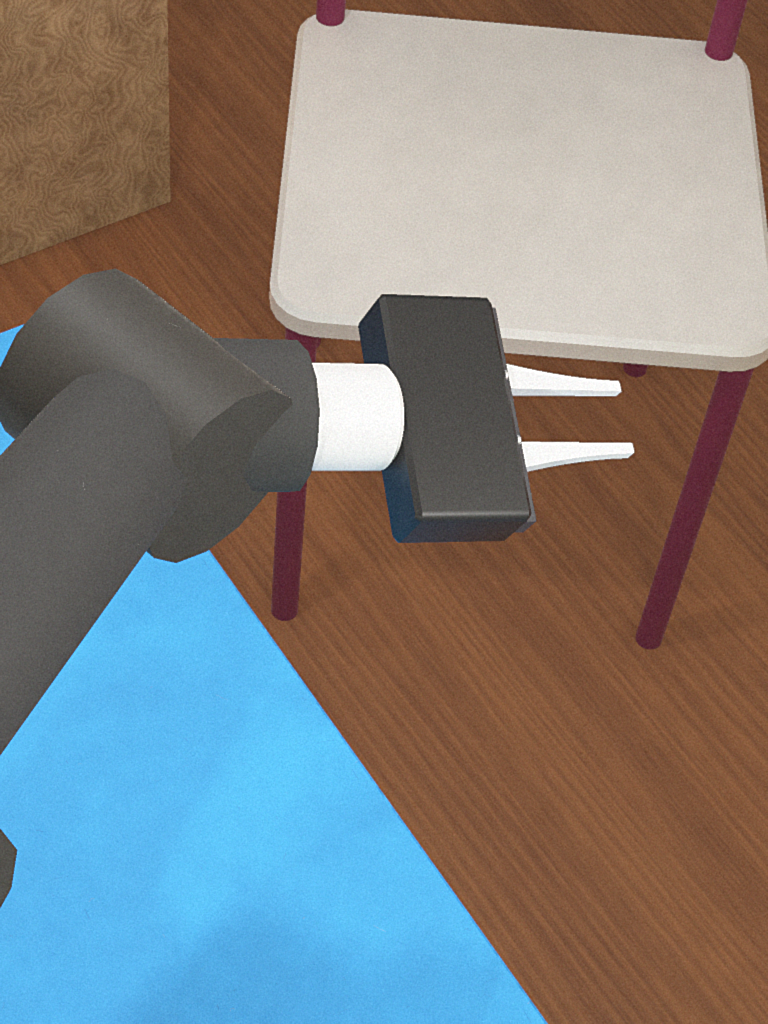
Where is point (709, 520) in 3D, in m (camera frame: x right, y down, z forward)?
(0.356, 0.009, 2.113)

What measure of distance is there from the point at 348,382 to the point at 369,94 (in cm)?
98.1

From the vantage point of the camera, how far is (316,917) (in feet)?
3.486

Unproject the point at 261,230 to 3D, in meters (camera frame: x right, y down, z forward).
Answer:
(-0.148, -0.341, 2.337)

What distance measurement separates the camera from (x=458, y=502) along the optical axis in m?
0.887

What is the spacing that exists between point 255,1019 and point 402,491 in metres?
0.317

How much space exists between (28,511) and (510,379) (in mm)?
300

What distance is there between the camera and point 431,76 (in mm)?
1827

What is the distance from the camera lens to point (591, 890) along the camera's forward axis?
1.826 m

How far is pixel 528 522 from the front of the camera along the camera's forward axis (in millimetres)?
910

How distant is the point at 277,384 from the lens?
2.803 feet

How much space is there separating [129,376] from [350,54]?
3.570ft

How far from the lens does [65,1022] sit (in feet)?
3.329

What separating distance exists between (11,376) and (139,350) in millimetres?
61

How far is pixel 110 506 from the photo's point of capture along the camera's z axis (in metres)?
0.752

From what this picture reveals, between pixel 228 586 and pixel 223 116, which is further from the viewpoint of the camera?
pixel 223 116

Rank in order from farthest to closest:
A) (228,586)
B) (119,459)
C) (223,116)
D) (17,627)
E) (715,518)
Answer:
(223,116) → (715,518) → (228,586) → (119,459) → (17,627)

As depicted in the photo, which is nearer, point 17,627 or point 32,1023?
point 17,627

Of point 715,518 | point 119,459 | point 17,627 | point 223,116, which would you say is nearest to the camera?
point 17,627

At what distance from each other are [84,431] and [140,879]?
1.236 feet

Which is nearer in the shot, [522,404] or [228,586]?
[228,586]

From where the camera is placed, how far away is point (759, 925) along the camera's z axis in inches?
71.54

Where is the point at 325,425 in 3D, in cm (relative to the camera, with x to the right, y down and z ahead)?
(-2.6, -3.9, 87.2)
